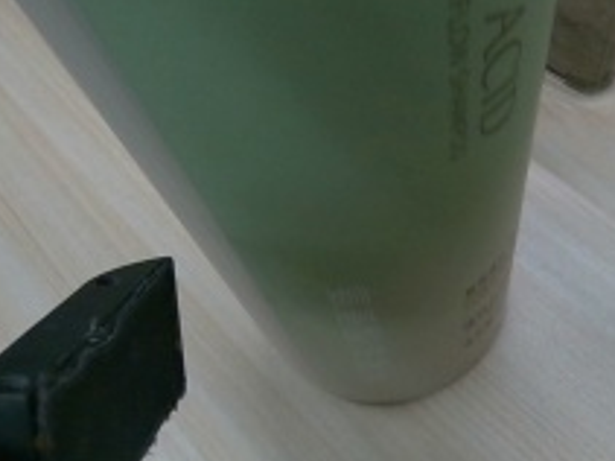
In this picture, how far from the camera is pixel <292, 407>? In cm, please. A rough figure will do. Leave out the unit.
19
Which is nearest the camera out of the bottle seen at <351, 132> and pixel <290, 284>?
bottle seen at <351, 132>
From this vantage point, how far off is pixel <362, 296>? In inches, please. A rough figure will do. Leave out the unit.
5
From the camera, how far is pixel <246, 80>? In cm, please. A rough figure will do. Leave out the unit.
8
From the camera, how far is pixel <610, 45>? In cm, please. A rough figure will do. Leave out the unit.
21
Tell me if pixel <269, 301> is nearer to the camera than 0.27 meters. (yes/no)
Yes.
